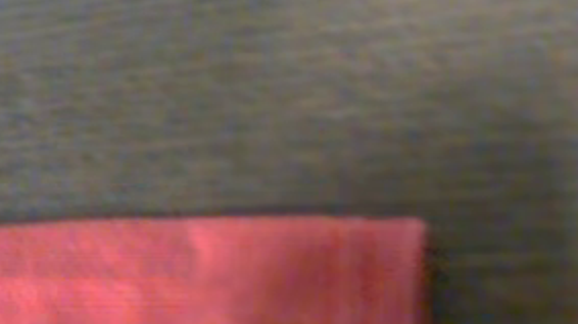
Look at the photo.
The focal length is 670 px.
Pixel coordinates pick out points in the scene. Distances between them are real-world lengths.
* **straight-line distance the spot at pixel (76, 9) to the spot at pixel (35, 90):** 2.1 centimeters.
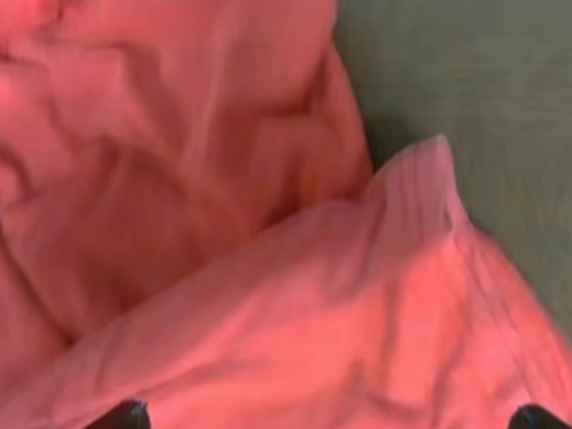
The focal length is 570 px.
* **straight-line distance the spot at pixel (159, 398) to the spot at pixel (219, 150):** 11.3 centimeters.
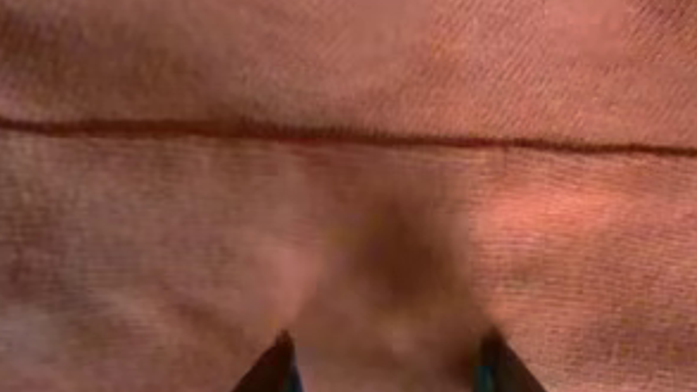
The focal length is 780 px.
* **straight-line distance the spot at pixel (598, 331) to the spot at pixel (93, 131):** 7.1 centimeters.
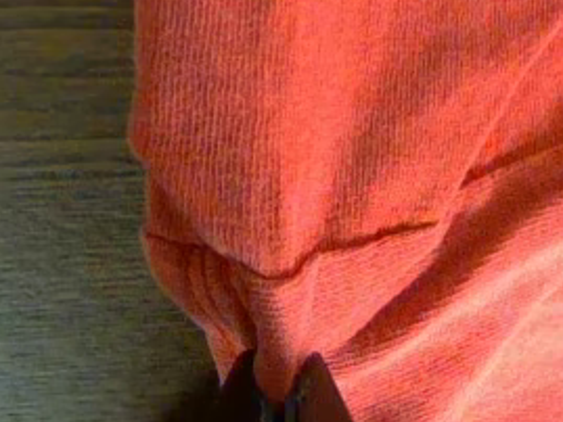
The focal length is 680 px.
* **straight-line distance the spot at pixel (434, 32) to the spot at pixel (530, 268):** 5.0 centimeters.
